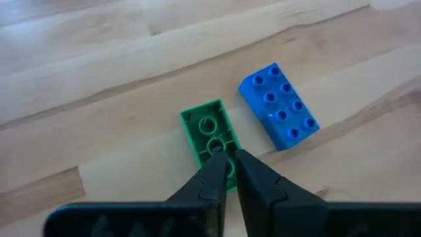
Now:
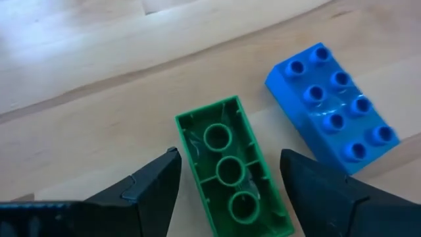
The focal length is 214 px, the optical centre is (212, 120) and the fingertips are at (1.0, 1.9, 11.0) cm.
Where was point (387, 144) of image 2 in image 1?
[311, 129]
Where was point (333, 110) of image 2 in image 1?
[280, 108]
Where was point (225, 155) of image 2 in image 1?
[212, 137]
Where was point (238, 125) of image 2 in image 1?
[221, 117]
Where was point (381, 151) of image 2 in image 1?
[307, 134]
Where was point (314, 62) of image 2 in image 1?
[270, 77]
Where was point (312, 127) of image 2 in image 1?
[267, 118]
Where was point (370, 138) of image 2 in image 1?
[301, 126]
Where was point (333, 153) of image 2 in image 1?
[279, 135]
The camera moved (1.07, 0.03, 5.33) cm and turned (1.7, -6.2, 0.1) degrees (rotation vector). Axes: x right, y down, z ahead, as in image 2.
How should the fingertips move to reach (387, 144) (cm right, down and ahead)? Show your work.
In image 1: (311, 129)
Lens distortion: small
Corrected for the turn = (311, 129) rotated by (-1.7, 6.2, -0.1) degrees = (341, 136)
Shift in x = 341 − 387 = -46 px
Pixels from centre = 341 − 212 = 129 px
Depth = (focal length × move right − pixels from centre × move ahead) ÷ shift = (214 × 1.07 − 129 × 5.33) ÷ (-46) = (228.98 − 687.57) ÷ (-46) = -458.59 ÷ (-46) = 10.0 cm
Right of the camera = (x − centre x) × depth ÷ focal length = (387 − 212) × 10.0 ÷ 214 = 8.2 cm
Down from the camera = (y − centre y) × depth ÷ focal length = (144 − 120) × 10.0 ÷ 214 = 1.1 cm
From the fingertips = (right, down, depth) − fingertips = (8.2, 1.1, 10.0) − (1.0, 1.9, 11.0) = (7.2, -0.8, -1.0) cm
Between the fingers? no
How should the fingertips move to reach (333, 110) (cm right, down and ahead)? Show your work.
In image 1: (280, 108)
Lens distortion: small
Corrected for the turn = (280, 108) rotated by (-1.7, 6.2, -0.1) degrees = (306, 114)
Shift in x = 306 − 333 = -27 px
Pixels from centre = 306 − 212 = 94 px
Depth = (focal length × move right − pixels from centre × move ahead) ÷ shift = (214 × 1.07 − 94 × 5.33) ÷ (-27) = (228.98 − 501.02) ÷ (-27) = -272.04 ÷ (-27) = 10.1 cm
Right of the camera = (x − centre x) × depth ÷ focal length = (333 − 212) × 10.1 ÷ 214 = 5.7 cm
Down from the camera = (y − centre y) × depth ÷ focal length = (110 − 120) × 10.1 ÷ 214 = -0.5 cm
From the fingertips = (right, down, depth) − fingertips = (5.7, -0.5, 10.1) − (1.0, 1.9, 11.0) = (4.7, -2.4, -0.9) cm
Between the fingers? no
